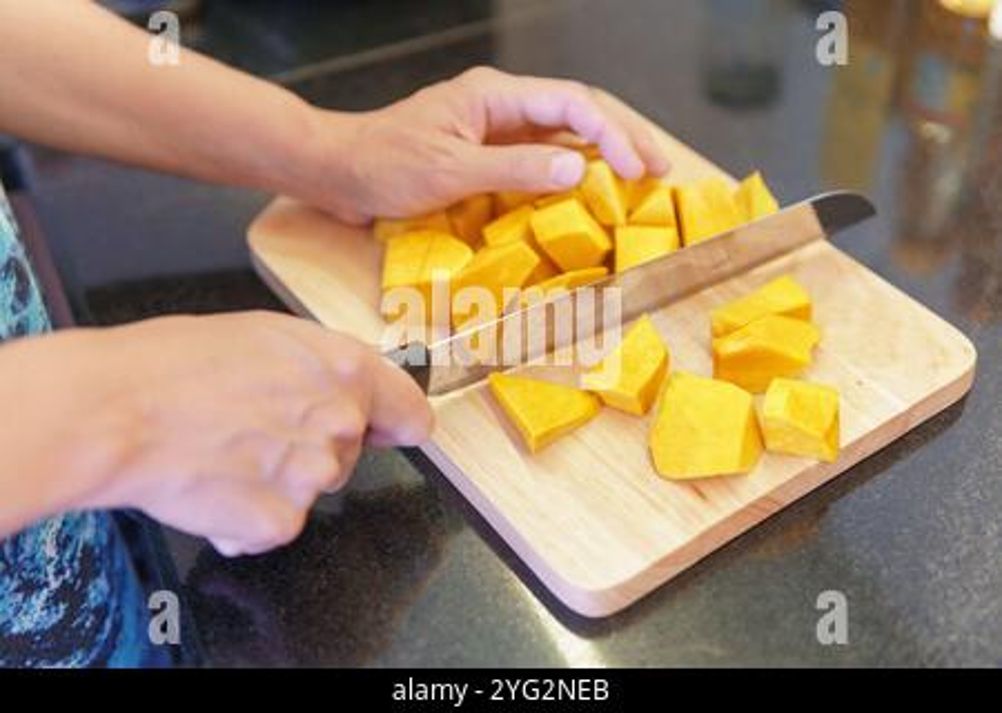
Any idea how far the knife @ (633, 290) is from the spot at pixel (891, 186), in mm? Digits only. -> 180
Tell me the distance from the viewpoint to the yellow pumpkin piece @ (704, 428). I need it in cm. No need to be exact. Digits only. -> 72
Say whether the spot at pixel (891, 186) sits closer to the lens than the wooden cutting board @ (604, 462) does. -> No
